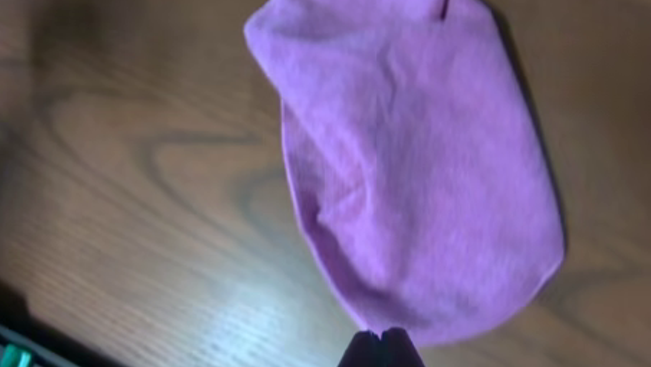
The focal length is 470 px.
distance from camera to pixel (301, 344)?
0.335 m.
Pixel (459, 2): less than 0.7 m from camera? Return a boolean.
True
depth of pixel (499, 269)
0.288 m.
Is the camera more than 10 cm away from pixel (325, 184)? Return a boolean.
True
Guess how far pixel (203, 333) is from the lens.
0.357 m.
